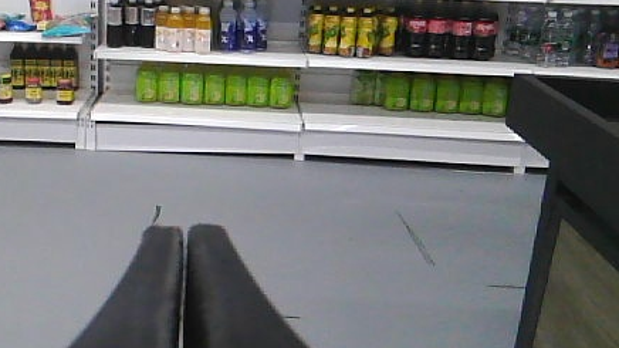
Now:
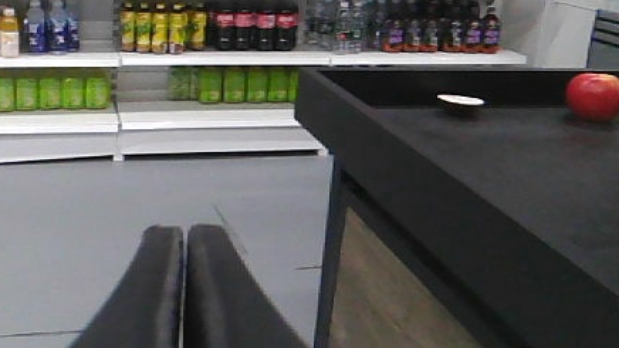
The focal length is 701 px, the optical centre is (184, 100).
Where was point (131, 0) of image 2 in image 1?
[320, 3]
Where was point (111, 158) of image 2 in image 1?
[292, 157]
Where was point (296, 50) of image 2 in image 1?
[493, 60]
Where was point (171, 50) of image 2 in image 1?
[358, 54]
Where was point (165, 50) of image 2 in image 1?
[352, 53]
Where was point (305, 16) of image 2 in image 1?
[506, 25]
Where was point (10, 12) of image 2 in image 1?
[205, 10]
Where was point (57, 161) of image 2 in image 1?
[239, 155]
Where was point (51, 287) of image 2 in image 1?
hidden
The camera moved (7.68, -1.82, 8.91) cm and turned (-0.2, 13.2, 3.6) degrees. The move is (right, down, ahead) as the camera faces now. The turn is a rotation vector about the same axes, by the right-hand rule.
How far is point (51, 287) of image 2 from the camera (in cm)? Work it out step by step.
Match in image 1: hidden, so can't triangulate
Depth ≈ 190.4 cm
